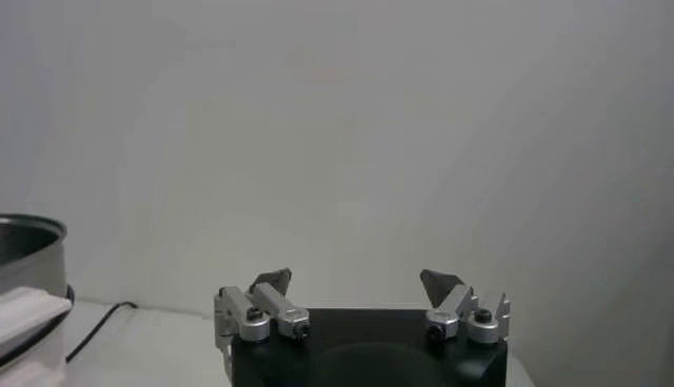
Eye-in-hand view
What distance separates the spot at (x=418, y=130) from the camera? Roughly 50.5 centimetres from the viewpoint.
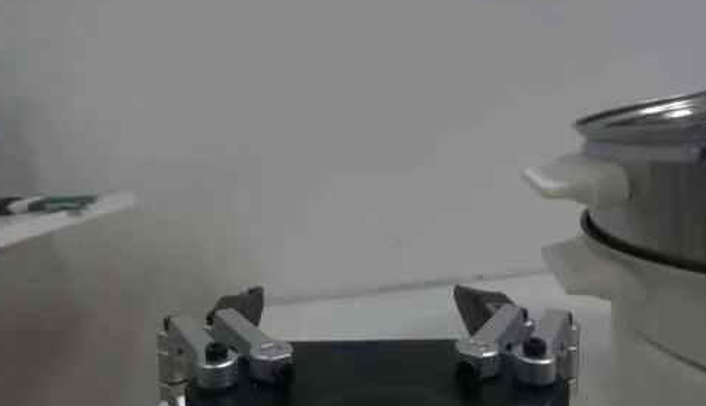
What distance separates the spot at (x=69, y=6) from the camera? Roughly 68.1 centimetres from the viewpoint.
